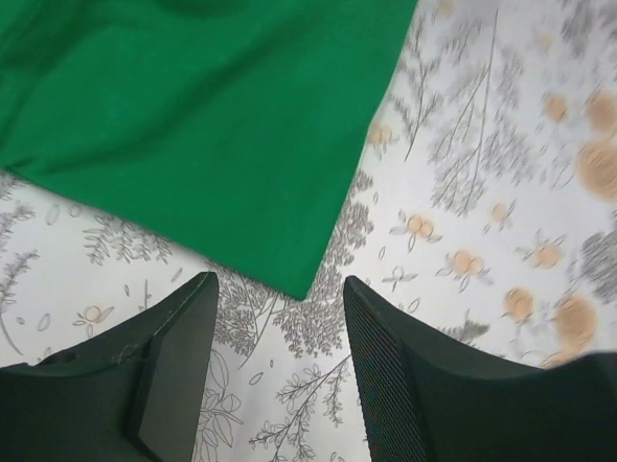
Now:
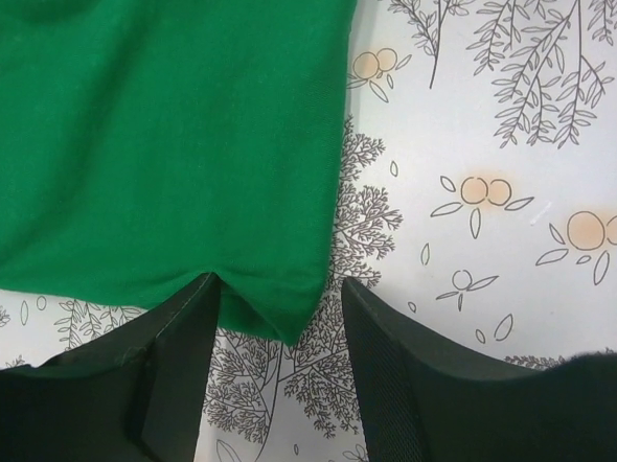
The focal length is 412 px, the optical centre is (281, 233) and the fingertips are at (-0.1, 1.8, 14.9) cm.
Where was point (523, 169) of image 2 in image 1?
[440, 221]
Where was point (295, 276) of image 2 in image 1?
[306, 253]
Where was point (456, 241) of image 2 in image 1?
[399, 250]
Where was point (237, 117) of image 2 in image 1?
[299, 137]
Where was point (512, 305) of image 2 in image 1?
[421, 293]
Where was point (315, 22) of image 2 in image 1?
[360, 101]
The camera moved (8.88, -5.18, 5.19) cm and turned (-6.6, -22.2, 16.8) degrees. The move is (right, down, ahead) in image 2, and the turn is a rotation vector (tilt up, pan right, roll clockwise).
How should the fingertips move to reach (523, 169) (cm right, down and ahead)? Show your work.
Match in image 1: (440, 221)
Lens distortion: small
With the camera's turn undone = (440, 221) rotated by (6.6, 22.2, -16.8) degrees = (650, 75)
Disparity in x = 650 - 523 = 127 px
Pixels from centre = 650 - 281 = 369 px
Depth = (focal length × move right - pixels from centre × move ahead) / disparity = (412 × 8.88 - 369 × 5.19) / 127 = (3658.56 - 1915.11) / 127 = 1743.45 / 127 = 13.7 cm
Right of the camera ≈ 8.2 cm
Down from the camera ≈ -2.2 cm
From the fingertips = (right, down, depth) - fingertips = (8.2, -2.2, 13.7) - (-0.1, 1.8, 14.9) = (8.3, -4.0, -1.2) cm
Is that point where the fingertips would close? no
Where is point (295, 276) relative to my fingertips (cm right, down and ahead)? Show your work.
Match in image 1: (306, 253)
Lens distortion: small
With the camera's turn undone = (306, 253) rotated by (6.6, 22.2, -16.8) degrees = (475, 171)
Disparity in x = 475 - 295 = 180 px
Pixels from centre = 475 - 281 = 194 px
Depth = (focal length × move right - pixels from centre × move ahead) / disparity = (412 × 8.88 - 194 × 5.19) / 180 = (3658.56 - 1006.86) / 180 = 2651.7 / 180 = 14.7 cm
Right of the camera = (x - centre x) × depth / focal length = (295 - 281) × 14.7 / 412 = 0.5 cm
Down from the camera = (y - centre y) × depth / focal length = (276 - 233) × 14.7 / 412 = 1.5 cm
From the fingertips = (right, down, depth) - fingertips = (0.5, 1.5, 14.7) - (-0.1, 1.8, 14.9) = (0.6, -0.3, -0.2) cm
Is that point where the fingertips would close? yes
